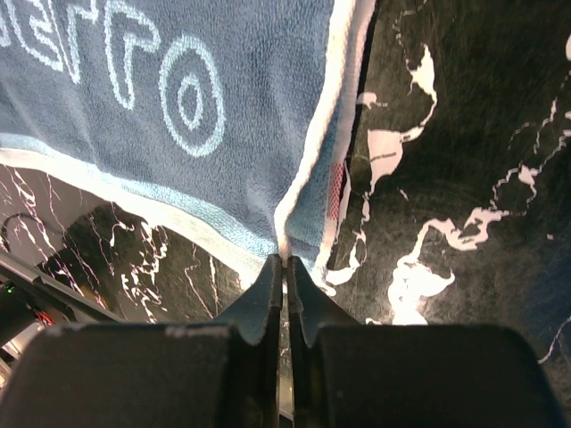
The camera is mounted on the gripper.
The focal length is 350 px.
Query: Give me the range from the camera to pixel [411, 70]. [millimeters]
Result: 109 mm
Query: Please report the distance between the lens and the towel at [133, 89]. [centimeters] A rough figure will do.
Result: 16 cm
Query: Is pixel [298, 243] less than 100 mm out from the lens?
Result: No
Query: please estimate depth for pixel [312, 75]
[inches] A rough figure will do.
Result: 5 in
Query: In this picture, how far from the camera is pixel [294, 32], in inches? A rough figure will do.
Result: 5 in
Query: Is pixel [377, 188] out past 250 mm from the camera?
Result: No
